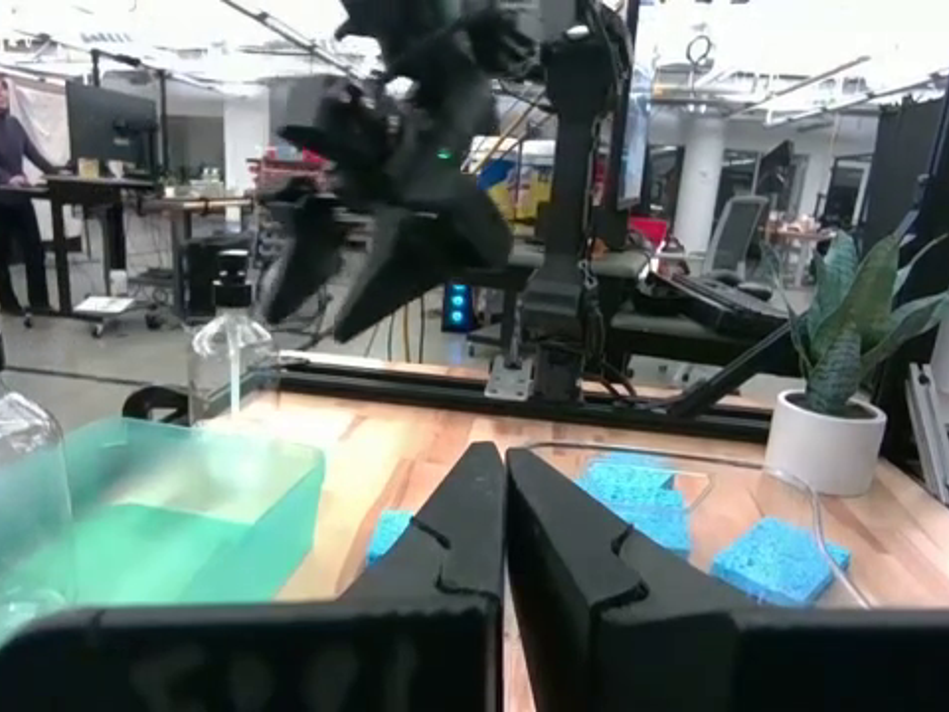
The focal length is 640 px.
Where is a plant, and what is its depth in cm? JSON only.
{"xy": [851, 329], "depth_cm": 58.9}
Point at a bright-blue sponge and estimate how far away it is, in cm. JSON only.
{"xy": [772, 564], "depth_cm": 48.2}
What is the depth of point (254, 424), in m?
0.535
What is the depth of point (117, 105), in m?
3.553
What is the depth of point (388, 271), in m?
0.354
